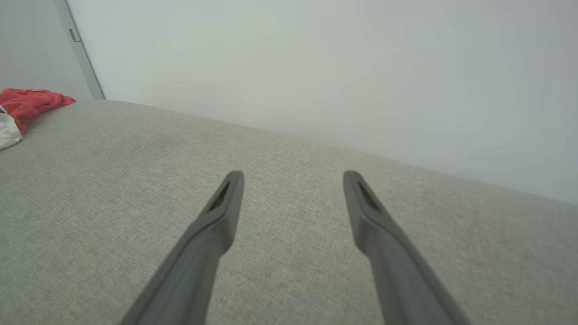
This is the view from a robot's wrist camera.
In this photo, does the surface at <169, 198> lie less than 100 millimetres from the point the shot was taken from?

no

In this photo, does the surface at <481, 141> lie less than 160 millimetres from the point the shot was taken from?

no

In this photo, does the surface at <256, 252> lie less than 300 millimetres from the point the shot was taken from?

yes

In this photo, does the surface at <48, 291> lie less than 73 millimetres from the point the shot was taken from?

no

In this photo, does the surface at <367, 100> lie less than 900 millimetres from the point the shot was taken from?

yes

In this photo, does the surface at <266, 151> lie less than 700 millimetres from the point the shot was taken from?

yes

